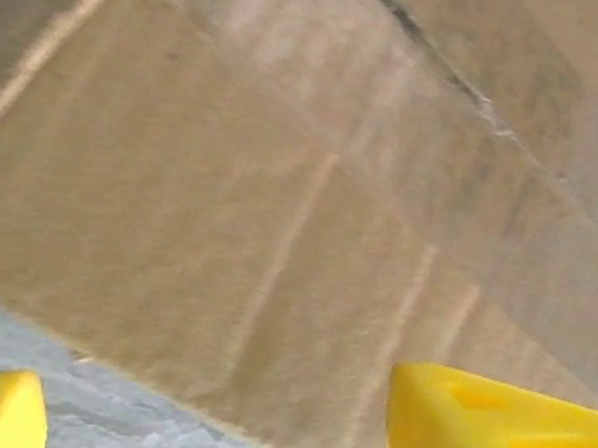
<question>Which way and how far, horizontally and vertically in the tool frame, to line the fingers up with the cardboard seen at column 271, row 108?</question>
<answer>0.8 cm right / 3.2 cm up</answer>
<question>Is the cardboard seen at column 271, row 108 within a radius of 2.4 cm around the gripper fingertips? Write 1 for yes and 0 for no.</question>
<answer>0</answer>
